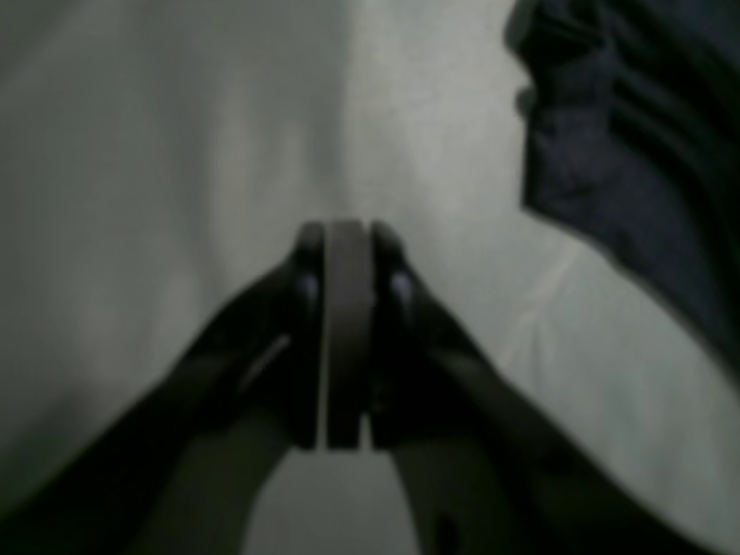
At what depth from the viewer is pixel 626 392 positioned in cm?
28.5

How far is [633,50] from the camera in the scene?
0.957ft

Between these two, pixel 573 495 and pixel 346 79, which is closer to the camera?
pixel 573 495

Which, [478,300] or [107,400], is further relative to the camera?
[478,300]

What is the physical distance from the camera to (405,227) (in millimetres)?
247

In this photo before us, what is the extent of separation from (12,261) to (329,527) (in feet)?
0.549

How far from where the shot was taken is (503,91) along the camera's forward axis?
0.267 m

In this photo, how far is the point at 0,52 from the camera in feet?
0.644

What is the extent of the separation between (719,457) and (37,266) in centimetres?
35.2

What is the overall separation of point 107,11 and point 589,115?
22.8 centimetres

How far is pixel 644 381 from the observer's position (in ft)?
0.948

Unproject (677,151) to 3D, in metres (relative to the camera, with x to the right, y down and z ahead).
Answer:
(0.161, -0.066, 0.293)

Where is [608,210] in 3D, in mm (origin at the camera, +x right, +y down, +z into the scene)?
(121, -34, 283)

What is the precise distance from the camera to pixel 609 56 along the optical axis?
11.23 inches

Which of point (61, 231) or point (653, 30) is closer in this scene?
point (61, 231)

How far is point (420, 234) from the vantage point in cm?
24.9

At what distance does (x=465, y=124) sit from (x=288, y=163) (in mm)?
88

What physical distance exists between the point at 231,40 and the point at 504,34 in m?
0.132

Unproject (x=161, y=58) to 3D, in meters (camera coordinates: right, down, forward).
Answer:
(-0.085, -0.089, 0.216)

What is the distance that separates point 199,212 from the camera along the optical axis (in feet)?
0.712

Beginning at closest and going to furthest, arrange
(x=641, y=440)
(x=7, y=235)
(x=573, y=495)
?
(x=573, y=495), (x=7, y=235), (x=641, y=440)

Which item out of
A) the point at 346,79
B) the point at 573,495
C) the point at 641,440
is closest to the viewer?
the point at 573,495

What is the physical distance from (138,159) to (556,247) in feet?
0.649
